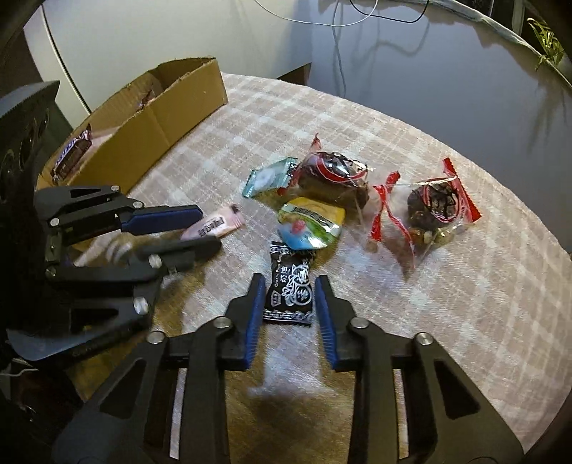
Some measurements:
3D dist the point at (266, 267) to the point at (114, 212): 0.11 m
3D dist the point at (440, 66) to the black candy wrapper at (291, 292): 0.61 m
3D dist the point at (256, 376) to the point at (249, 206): 0.12 m
